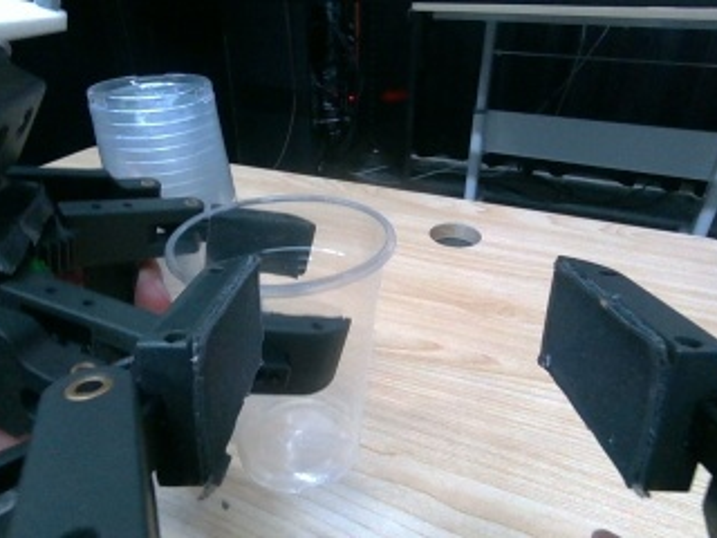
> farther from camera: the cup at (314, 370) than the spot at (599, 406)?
Yes
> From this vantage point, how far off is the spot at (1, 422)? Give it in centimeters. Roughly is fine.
The depth is 11 centimeters.
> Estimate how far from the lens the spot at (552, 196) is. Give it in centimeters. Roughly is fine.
About 198 centimeters from the camera.
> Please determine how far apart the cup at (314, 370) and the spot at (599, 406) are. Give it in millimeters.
I'd say 72 millimeters.
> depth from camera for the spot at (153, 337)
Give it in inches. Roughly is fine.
Estimated at 3 inches.
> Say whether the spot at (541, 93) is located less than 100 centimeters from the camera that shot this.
No
